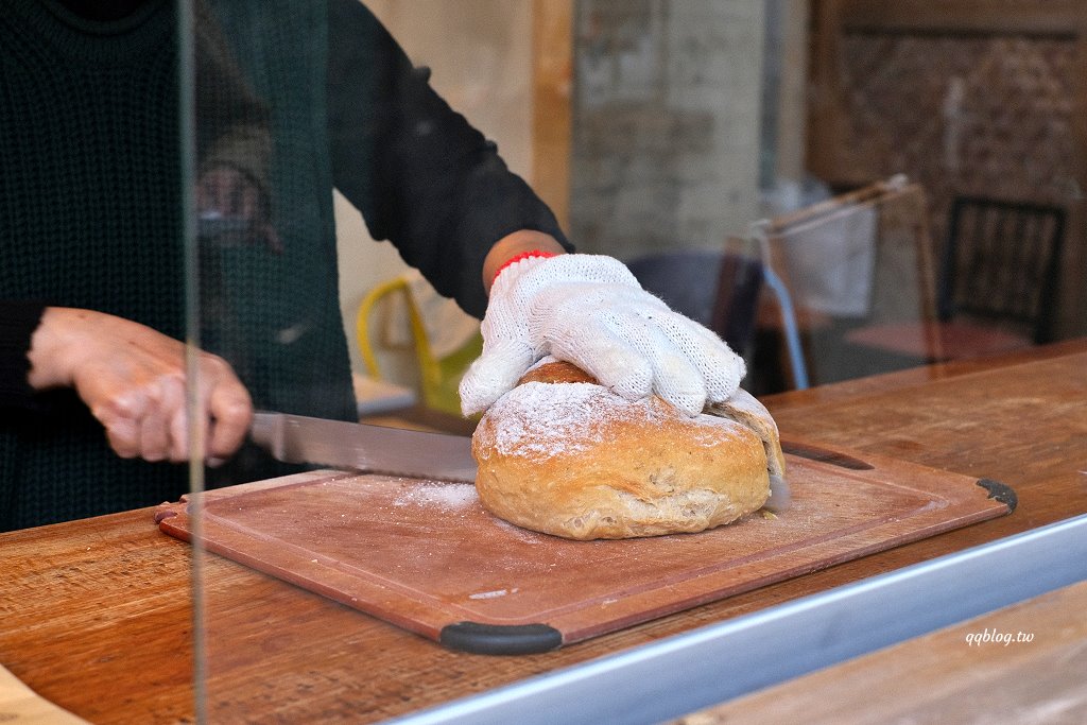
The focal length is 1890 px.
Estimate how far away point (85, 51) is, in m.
1.483
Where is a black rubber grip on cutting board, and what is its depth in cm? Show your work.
Position in the image: (500, 638)
Edges: (438, 637), (561, 639)
Apparent size = sqrt((561 - 438)^2 + (639 - 637)^2) = 123 px
Actual size ≈ 6.9 cm
Depth = focal length * actual size / apparent size = 1890 * 6.9 / 123 = 106.0 cm
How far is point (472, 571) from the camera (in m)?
1.157
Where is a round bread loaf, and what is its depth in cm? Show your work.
Position in the image: (611, 462)
Edges: (471, 443), (768, 482)
Apparent size = sqrt((768 - 471)^2 + (482 - 443)^2) = 300 px
Actual size ≈ 19.5 cm
Depth = focal length * actual size / apparent size = 1890 * 19.5 / 300 = 122.8 cm
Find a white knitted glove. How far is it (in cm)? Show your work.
Position in the image: (597, 334)
Edges: (486, 315), (742, 363)
Apparent size = sqrt((742 - 486)^2 + (363 - 315)^2) = 260 px
Actual size ≈ 17.6 cm
Depth = focal length * actual size / apparent size = 1890 * 17.6 / 260 = 127.9 cm
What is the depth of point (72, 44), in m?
1.487
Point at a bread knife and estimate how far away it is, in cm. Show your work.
Position in the image: (364, 448)
Edges: (249, 433), (476, 463)
Apparent size = sqrt((476 - 249)^2 + (463 - 433)^2) = 229 px
Actual size ≈ 15.7 cm
Depth = focal length * actual size / apparent size = 1890 * 15.7 / 229 = 129.6 cm
